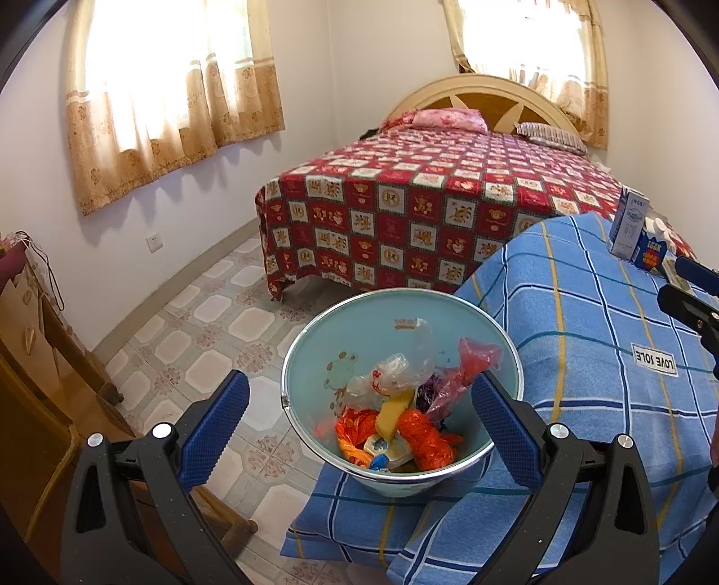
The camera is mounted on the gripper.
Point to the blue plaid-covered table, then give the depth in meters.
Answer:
(584, 342), 0.208 m
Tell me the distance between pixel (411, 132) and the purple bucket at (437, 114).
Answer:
Purple bucket not visible
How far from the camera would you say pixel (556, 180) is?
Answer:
0.680 m
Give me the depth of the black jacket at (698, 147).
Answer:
Black jacket not visible
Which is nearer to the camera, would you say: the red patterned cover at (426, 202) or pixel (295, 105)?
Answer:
The red patterned cover at (426, 202)
